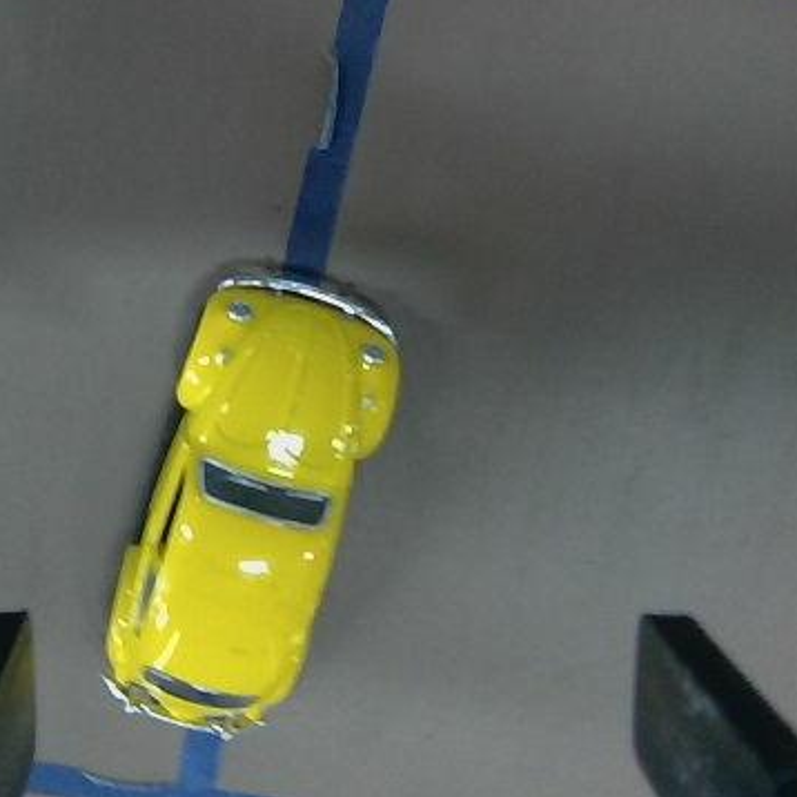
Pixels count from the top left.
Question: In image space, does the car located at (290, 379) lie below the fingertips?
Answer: no

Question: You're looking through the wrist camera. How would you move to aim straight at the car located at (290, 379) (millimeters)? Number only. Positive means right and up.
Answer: (-4, +27)

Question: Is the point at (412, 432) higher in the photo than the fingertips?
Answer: yes

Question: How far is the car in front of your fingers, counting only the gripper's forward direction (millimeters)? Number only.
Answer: 66

